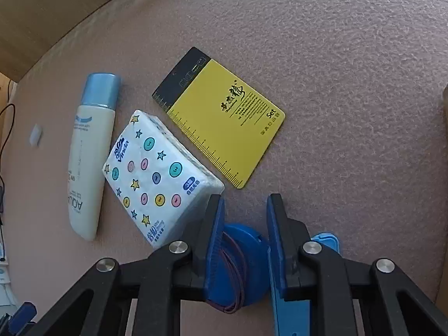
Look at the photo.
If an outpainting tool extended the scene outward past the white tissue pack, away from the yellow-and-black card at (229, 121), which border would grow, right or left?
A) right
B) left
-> B
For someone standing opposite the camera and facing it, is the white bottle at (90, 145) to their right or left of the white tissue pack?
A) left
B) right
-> B
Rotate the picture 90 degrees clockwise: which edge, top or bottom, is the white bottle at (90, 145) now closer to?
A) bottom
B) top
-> B
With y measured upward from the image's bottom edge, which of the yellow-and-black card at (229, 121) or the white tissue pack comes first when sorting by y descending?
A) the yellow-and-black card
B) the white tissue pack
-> A
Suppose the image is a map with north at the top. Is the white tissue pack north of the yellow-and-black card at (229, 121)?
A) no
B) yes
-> A
